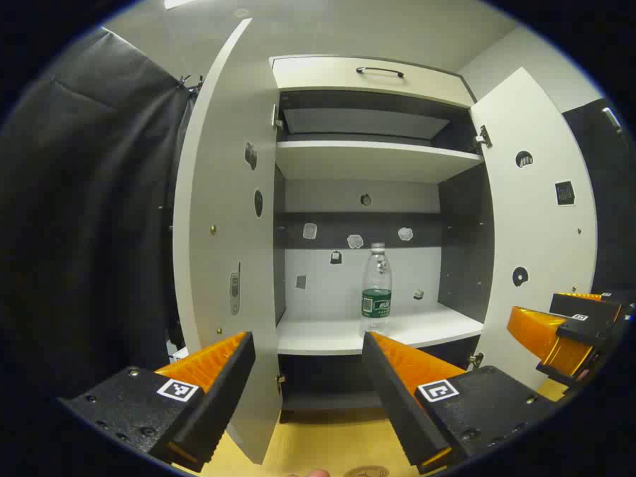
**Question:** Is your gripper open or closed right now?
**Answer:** It's open

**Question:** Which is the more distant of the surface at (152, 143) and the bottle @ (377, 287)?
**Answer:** The surface at (152, 143).

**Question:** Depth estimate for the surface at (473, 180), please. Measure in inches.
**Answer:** 17.8 inches.

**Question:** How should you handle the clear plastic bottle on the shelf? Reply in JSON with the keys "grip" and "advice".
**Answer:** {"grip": "gentle, around the middle", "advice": "Keep it upright and avoid squeezing hard, since thin plastic can crumple."}

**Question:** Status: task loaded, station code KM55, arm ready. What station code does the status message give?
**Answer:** The station code is KM55.

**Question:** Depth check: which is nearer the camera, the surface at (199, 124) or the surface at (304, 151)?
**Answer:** The surface at (199, 124).

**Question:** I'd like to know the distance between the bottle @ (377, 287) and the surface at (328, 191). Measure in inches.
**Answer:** 13.7 inches.

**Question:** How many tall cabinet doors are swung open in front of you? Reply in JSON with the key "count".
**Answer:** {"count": 2}

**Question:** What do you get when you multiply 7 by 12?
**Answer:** 84

